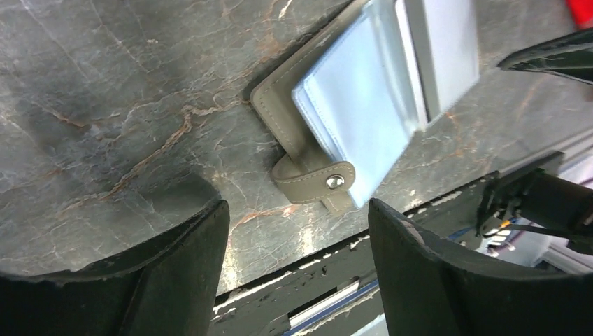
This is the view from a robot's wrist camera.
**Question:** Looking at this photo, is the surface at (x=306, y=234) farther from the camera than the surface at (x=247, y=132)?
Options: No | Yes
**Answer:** Yes

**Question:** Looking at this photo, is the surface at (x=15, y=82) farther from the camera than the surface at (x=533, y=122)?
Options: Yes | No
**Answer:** No

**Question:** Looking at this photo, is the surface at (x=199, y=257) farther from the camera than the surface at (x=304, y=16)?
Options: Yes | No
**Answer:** No

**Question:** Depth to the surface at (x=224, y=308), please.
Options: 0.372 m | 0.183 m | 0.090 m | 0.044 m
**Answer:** 0.183 m

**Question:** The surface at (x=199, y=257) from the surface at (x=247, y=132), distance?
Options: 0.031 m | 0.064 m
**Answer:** 0.064 m

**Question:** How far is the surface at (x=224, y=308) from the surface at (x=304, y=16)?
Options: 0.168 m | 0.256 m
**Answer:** 0.168 m

